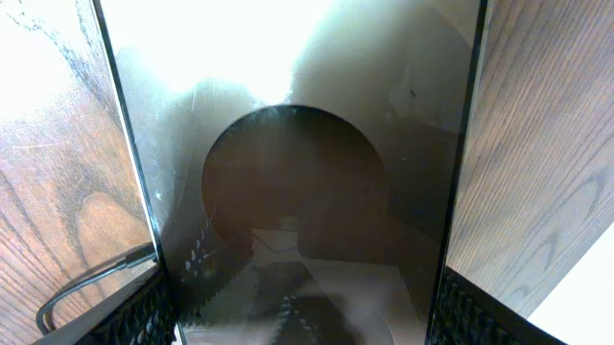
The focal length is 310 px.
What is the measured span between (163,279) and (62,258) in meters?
0.210

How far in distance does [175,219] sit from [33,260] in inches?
8.69

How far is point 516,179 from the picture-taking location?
303mm

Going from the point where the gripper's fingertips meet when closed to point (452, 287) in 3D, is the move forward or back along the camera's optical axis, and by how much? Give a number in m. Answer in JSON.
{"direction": "back", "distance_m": 0.021}

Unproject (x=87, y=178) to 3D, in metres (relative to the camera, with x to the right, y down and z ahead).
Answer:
(-0.138, 0.004, 0.192)

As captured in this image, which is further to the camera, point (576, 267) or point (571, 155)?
point (576, 267)

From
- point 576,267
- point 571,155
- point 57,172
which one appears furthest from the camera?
point 576,267

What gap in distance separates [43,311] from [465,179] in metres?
0.381

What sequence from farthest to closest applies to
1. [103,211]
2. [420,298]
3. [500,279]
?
[500,279], [103,211], [420,298]

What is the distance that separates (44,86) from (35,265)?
150 mm

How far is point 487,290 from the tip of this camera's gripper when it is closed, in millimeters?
483

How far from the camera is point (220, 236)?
0.084 m

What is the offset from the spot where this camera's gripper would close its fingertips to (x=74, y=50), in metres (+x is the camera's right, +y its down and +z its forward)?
(-0.111, -0.092, 0.052)

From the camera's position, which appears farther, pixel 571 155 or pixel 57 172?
pixel 571 155

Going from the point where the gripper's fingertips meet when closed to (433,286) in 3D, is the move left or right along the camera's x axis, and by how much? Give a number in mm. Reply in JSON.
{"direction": "right", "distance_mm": 34}

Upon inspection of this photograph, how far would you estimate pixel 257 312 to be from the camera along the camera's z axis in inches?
3.52

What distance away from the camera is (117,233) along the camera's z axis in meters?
0.225

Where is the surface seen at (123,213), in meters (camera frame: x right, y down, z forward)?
(-0.130, 0.028, 0.215)

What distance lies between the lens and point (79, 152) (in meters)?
0.180

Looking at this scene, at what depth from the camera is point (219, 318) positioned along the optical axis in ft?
0.295

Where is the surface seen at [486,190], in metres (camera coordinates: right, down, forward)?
(0.172, 0.017, 0.301)

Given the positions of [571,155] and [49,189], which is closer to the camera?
[49,189]

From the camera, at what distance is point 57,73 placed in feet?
0.496

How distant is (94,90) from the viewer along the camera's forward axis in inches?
6.32

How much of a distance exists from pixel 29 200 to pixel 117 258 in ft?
0.242

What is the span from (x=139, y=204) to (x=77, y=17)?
119mm

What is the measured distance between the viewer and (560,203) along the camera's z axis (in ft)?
1.162
